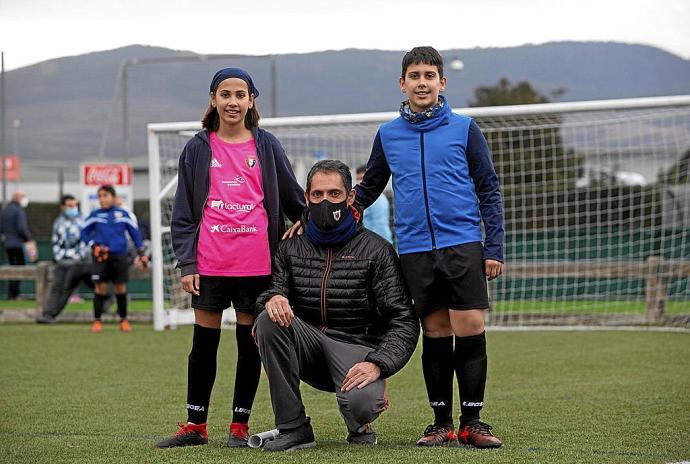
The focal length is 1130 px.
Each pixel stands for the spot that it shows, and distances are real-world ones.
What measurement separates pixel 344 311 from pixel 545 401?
7.36ft

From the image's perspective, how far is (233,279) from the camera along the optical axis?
5.47 m

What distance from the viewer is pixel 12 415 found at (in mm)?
6555

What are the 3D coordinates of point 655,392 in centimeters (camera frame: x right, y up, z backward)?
(202, -104, -733)

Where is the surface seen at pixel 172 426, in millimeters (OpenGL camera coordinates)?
(-941, -1060, -6137)

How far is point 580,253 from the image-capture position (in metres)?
17.6

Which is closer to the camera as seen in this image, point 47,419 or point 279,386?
point 279,386

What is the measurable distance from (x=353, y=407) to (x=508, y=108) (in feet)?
25.5

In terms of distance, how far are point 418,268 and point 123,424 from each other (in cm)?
201

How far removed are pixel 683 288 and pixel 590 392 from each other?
8492 mm

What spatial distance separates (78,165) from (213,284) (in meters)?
32.8

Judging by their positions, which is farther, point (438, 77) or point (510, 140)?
point (510, 140)

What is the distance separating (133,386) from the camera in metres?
8.18

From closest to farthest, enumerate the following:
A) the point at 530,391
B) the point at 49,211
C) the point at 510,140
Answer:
1. the point at 530,391
2. the point at 510,140
3. the point at 49,211

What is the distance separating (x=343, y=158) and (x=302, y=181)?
161 inches

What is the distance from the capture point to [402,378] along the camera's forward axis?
8695 millimetres

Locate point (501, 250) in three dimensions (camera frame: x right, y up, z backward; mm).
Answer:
(735, -87, -5289)

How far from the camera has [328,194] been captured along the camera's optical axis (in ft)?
17.6

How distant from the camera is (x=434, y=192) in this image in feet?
17.4

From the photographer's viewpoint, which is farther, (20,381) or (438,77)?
(20,381)

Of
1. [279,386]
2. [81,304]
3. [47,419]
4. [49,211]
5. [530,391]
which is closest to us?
[279,386]

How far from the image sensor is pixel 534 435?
5598 millimetres

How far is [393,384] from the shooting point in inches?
326
